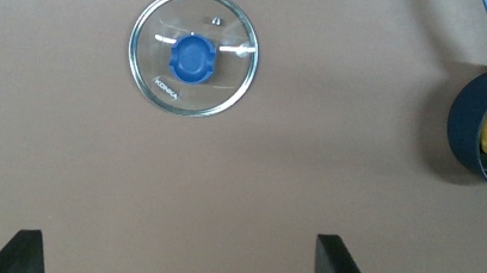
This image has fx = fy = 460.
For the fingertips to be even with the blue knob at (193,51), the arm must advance 0.42 metres.
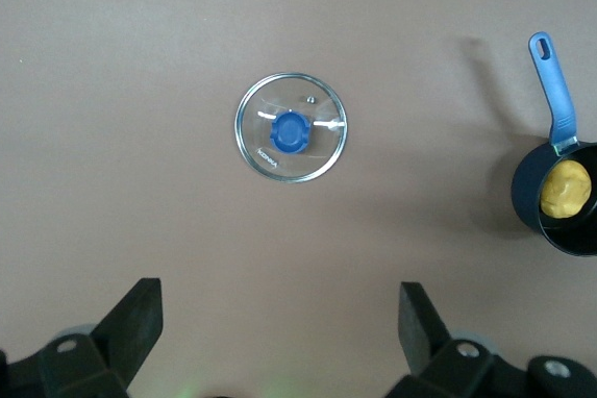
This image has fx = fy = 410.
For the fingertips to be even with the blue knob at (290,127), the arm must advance 0.42 metres.
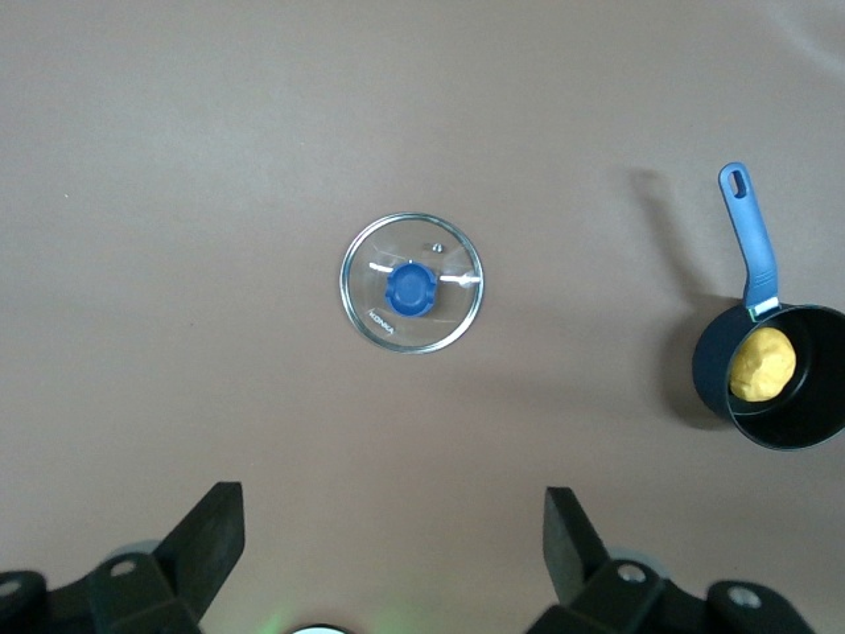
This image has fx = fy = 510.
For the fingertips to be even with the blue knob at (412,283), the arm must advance 0.42 metres.
